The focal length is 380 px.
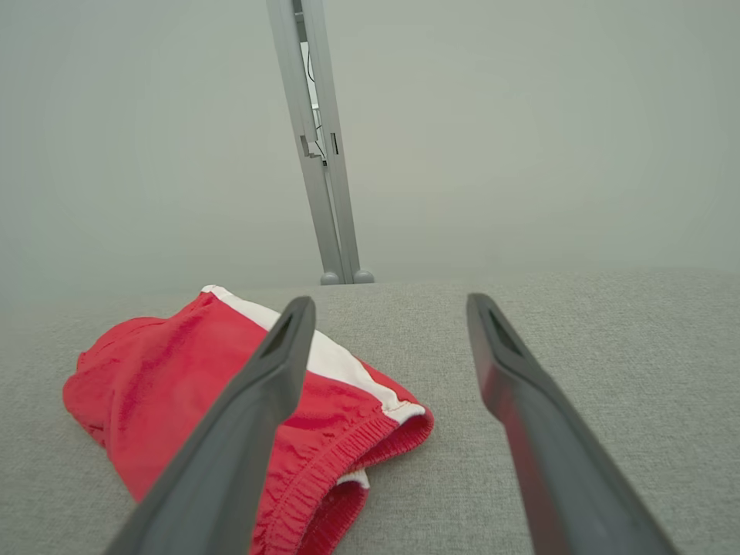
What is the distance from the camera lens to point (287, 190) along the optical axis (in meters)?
0.694

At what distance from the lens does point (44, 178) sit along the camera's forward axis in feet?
2.436

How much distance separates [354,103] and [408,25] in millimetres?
135

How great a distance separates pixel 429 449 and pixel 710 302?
0.311 meters

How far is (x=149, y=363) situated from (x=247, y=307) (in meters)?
0.104

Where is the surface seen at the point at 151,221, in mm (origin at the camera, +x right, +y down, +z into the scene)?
(-433, -111, 759)

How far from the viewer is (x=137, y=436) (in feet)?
0.774

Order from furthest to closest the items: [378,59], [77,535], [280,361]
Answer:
1. [378,59]
2. [77,535]
3. [280,361]

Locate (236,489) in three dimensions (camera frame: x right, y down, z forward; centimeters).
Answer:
(-2.2, 3.5, 6.3)

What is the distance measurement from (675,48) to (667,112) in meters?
0.087

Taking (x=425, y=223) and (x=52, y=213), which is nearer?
(x=425, y=223)

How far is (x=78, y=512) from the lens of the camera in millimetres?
224

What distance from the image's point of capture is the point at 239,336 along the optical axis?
32.9 centimetres

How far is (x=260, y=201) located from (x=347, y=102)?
0.240 metres

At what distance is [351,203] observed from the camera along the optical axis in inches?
27.15

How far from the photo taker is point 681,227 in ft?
2.064

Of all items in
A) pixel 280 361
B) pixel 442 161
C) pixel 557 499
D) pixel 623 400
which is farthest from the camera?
pixel 442 161

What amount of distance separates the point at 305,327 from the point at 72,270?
98.3 cm

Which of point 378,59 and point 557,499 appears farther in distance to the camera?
point 378,59

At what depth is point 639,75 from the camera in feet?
1.760

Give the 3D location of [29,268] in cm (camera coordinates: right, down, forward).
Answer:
(-77.1, -2.0, 85.6)

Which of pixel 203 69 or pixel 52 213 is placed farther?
pixel 52 213

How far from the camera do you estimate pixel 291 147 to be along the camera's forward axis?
656mm
